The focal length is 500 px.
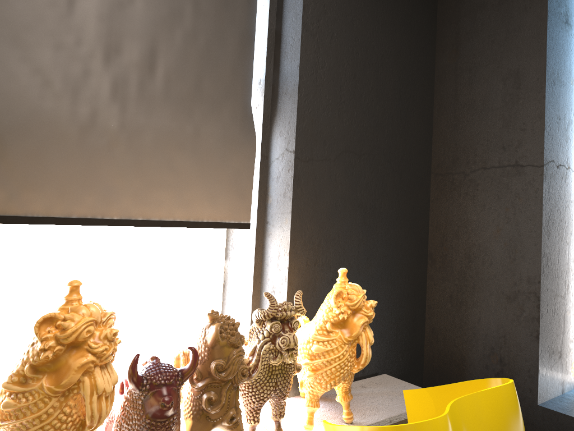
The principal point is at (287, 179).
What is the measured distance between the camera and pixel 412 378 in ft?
9.70

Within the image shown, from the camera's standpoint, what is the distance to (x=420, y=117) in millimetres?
3030

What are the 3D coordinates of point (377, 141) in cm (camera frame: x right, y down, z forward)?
(51, -22, 278)

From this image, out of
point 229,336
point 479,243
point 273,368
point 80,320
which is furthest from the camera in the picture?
point 479,243

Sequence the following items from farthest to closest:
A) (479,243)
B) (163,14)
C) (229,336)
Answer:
(479,243) → (163,14) → (229,336)

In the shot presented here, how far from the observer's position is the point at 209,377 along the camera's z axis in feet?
5.34

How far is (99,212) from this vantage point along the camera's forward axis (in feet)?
6.68

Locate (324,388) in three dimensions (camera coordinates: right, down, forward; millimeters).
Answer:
(149, 820, 1952)

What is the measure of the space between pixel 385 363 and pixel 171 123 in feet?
5.84

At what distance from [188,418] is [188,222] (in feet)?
2.89

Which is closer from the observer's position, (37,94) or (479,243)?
(37,94)

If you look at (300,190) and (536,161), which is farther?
(536,161)

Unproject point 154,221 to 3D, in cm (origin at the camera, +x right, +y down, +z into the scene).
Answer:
(-58, 19, 218)

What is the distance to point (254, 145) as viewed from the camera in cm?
251

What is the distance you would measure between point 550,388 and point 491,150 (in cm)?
129

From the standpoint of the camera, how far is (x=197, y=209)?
7.60 ft

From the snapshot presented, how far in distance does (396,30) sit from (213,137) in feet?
4.28

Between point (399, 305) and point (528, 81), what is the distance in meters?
1.43

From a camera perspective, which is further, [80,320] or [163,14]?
[163,14]

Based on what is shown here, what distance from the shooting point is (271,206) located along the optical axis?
2.52 m

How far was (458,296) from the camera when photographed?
2879 millimetres

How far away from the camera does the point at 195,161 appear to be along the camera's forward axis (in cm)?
230

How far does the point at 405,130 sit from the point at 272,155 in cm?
89
